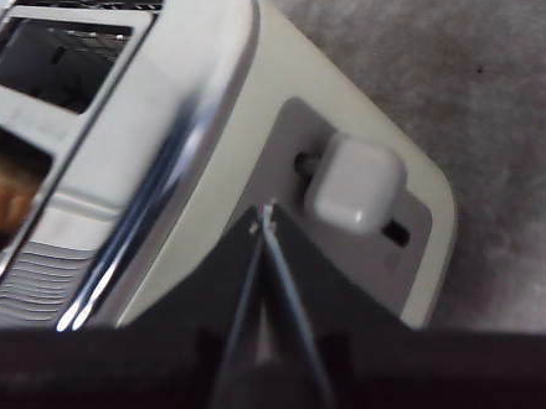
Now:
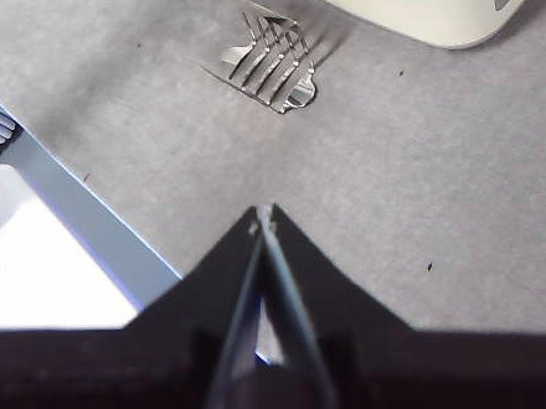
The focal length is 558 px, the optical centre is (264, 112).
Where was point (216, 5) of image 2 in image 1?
hidden
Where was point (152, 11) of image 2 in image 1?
hidden
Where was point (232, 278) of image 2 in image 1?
on the gripper
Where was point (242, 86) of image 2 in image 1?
out of view
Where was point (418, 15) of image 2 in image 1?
out of view
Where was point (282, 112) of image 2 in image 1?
out of view
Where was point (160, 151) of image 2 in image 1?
out of view
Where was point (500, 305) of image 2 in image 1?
out of view
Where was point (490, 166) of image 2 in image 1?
out of view
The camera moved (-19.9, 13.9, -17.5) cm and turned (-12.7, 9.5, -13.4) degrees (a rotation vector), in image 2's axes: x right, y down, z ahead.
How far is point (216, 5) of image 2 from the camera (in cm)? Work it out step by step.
Match in image 1: hidden, so can't triangulate
Depth by eye ≈ 60.7 cm
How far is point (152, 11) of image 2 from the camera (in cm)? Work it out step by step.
Match in image 1: hidden, so can't triangulate
Depth by eye ≈ 64.2 cm
